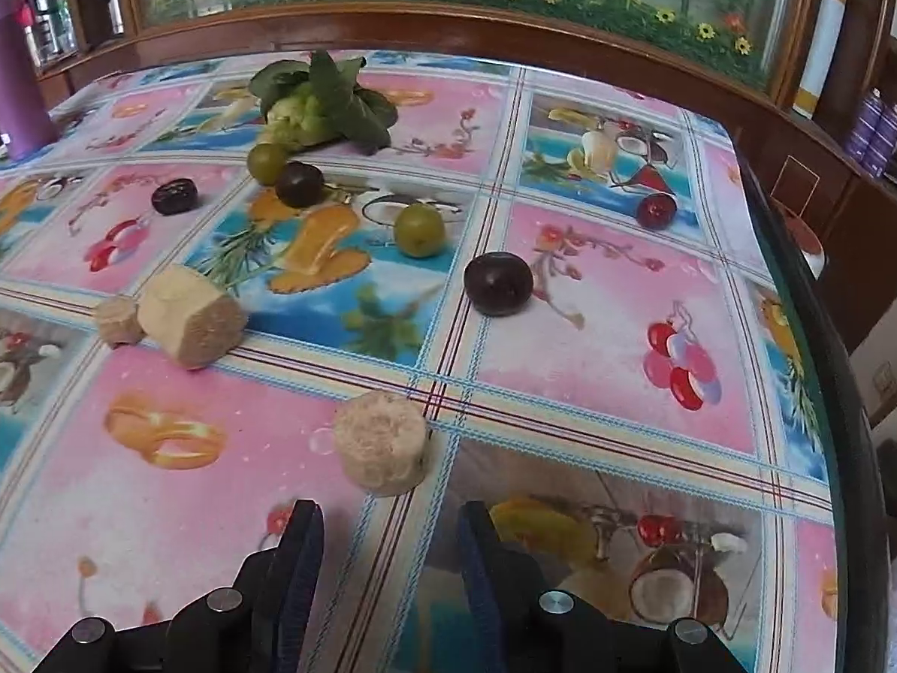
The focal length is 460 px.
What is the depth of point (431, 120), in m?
0.288
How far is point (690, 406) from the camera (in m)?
0.156
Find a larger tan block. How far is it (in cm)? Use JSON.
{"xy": [194, 325], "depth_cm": 14.9}
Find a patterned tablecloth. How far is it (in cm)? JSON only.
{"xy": [577, 359], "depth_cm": 16.9}
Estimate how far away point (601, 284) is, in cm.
19.4
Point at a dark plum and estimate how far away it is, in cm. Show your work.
Pixel: (498, 284)
Opposite edges: (463, 284), (533, 284)
Size in the image = 533 - 463 = 70 px
Actual size: about 2.8 cm
Distance = focal length * actual size / size in the image = 460 * 2.8 / 70 = 18.4 cm
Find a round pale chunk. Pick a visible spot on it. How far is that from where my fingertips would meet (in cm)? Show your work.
Where the fingertips would meet: pixel (388, 521), depth: about 12.9 cm
Round pale chunk: pixel (382, 445), depth: about 13.2 cm
Ahead = object depth - fingertip depth = 13.2 - 12.9 = 0.3 cm
Right of the fingertips: about -0.2 cm
Down from the fingertips: about -2.2 cm
Distance = sqrt(ahead^2 + right^2 + down^2) = sqrt(0.3^2 + (-0.2)^2 + (-2.2)^2) = 2.2 cm
